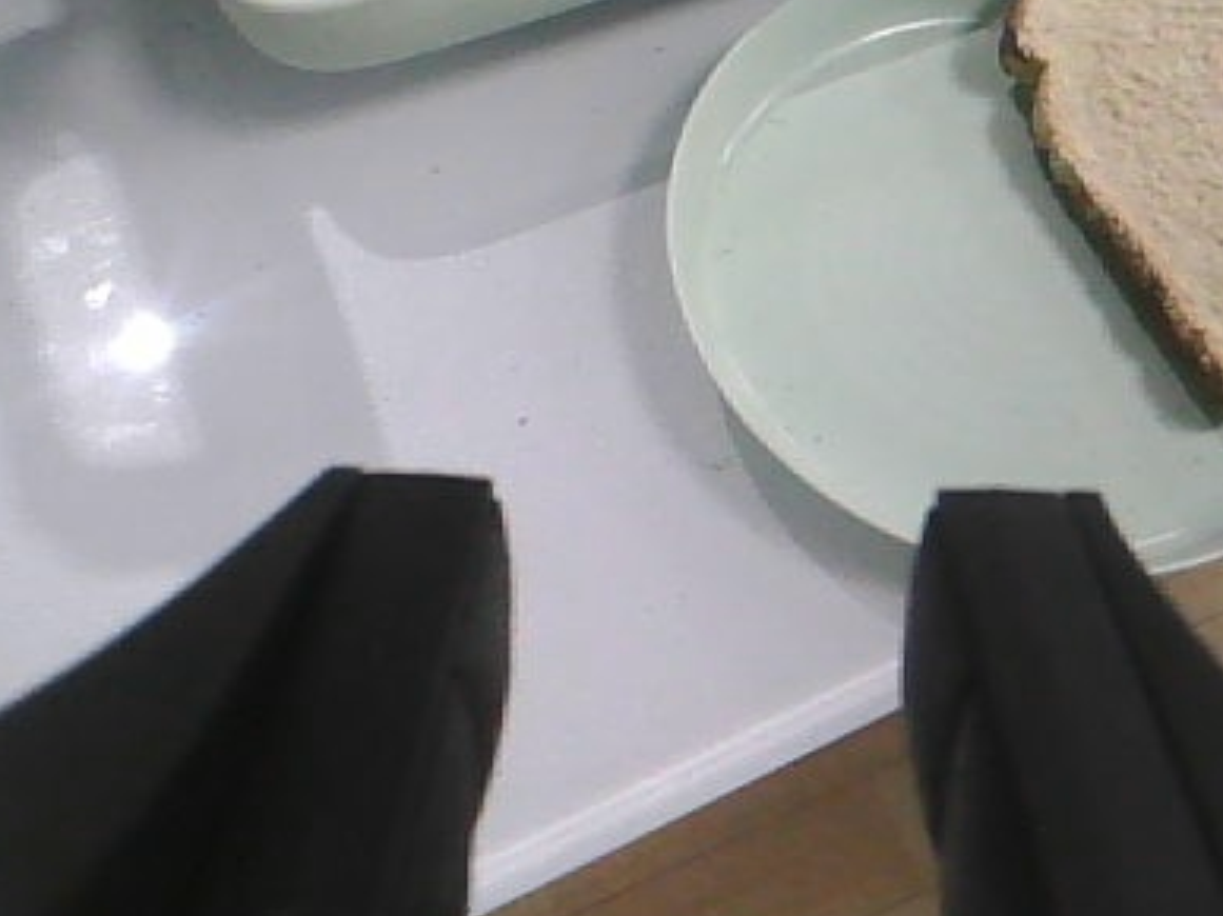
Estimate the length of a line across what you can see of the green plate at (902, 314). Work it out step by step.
Physical size ≈ 17.5 cm
Edge pixels: (750, 35), (1222, 553)
Apparent size = √((1222 - 750)² + (553 - 35)²) = 701 px
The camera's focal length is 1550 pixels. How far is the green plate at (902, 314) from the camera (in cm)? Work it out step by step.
Depth = focal length · physical size / apparent size = 1550 · 17.5 / 701 = 38.7 cm
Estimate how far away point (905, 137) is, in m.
0.424
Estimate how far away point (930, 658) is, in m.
0.107
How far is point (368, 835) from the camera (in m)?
0.079
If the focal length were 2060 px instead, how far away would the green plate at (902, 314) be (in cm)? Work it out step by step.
Depth = focal length · physical size / apparent size = 2060 · 17.5 / 701 = 51.4 cm
